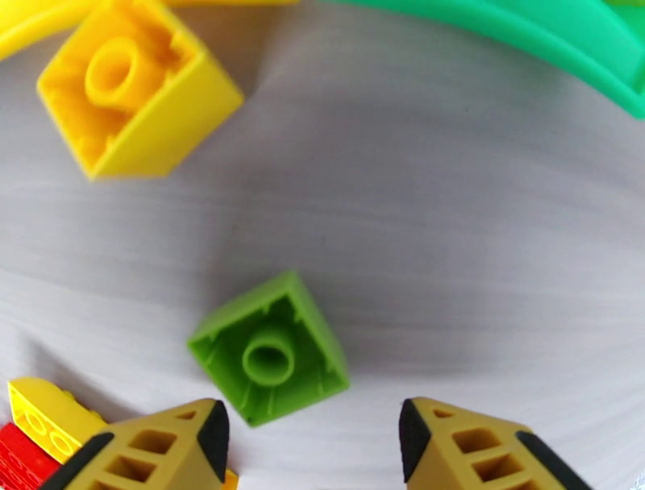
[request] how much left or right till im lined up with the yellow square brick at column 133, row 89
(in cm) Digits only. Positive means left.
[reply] 3.8
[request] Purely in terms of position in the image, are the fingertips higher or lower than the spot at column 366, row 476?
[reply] higher
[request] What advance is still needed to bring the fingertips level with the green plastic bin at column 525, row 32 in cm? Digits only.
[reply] 1.7
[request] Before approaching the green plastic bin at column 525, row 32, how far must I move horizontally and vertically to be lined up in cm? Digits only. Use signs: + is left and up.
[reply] (-4.8, 10.5)
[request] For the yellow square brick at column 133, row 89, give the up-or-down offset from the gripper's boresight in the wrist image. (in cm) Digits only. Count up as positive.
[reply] 8.8
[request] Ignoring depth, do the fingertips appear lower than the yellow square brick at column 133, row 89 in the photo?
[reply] yes
